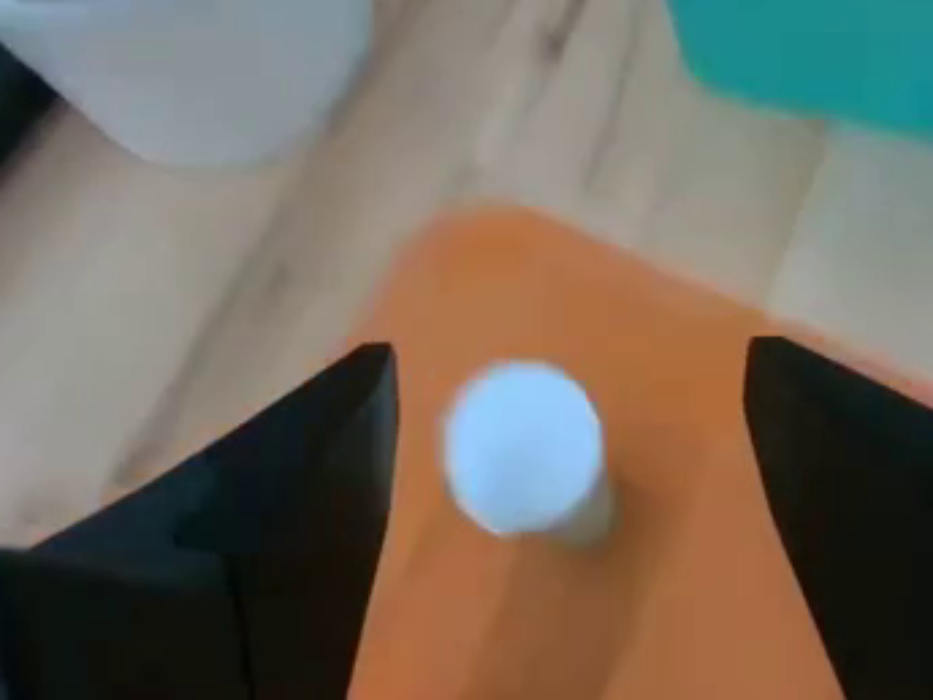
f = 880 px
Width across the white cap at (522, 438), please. around 25 mm
